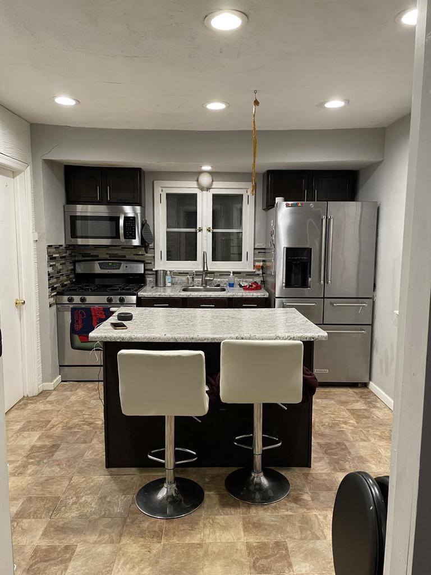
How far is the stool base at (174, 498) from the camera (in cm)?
241.3
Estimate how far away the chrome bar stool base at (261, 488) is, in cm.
254.6
